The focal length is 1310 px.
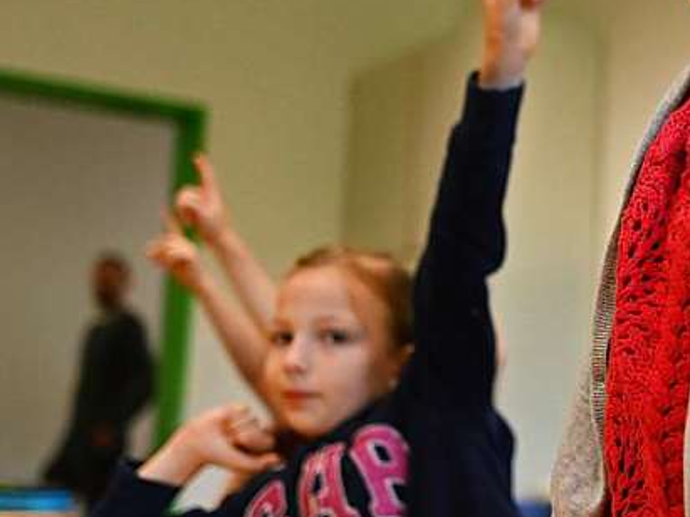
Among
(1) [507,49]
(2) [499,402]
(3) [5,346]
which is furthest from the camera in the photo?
(3) [5,346]

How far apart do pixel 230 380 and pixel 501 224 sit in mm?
3298

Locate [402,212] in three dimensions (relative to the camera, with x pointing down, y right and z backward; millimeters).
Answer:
(-160, 199, -4513)

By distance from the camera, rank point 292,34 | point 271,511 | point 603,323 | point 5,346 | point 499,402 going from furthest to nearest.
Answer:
1. point 5,346
2. point 292,34
3. point 499,402
4. point 271,511
5. point 603,323

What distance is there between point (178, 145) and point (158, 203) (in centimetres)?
193

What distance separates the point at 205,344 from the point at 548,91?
1.51 meters

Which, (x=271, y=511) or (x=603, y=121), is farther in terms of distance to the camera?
(x=603, y=121)

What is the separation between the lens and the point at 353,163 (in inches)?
193

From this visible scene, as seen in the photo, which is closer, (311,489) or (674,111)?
(674,111)

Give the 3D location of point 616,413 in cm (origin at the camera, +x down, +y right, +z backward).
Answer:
(11, 19, -89)

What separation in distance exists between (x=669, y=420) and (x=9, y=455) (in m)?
5.98

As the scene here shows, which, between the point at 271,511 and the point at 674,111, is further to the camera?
the point at 271,511

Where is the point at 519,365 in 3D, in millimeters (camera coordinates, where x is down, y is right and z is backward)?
(330, 542, -4047)

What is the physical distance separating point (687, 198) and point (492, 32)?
458 millimetres

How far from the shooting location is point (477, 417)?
1.58 m

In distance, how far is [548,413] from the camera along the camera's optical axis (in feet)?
13.4

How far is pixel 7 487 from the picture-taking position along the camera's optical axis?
13.0 feet

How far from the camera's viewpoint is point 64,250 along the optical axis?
21.7 ft

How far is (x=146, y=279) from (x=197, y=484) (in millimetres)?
2018

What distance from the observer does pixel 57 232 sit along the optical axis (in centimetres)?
659

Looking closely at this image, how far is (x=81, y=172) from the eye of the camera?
6.65m

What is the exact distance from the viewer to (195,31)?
4722mm

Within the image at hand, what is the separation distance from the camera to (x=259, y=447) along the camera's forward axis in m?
1.61
